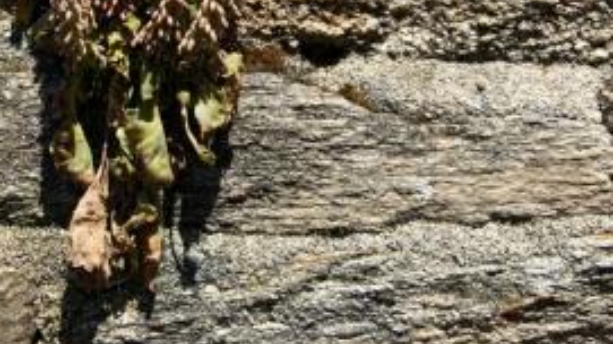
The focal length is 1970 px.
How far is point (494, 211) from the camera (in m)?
1.057
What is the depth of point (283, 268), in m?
1.038
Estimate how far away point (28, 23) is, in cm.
109.1
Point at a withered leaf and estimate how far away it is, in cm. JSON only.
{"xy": [150, 139], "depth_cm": 103.3}
